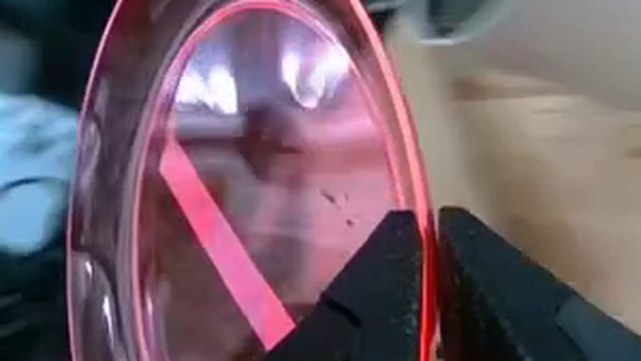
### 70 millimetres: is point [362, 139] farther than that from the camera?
yep

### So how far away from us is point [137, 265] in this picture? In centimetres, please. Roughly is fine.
about 20 centimetres

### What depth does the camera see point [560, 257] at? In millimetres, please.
about 420 millimetres

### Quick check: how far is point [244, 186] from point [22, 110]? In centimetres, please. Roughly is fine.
about 325 centimetres

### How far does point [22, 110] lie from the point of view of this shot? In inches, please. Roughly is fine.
about 124 inches

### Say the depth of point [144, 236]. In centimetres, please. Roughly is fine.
about 20 centimetres

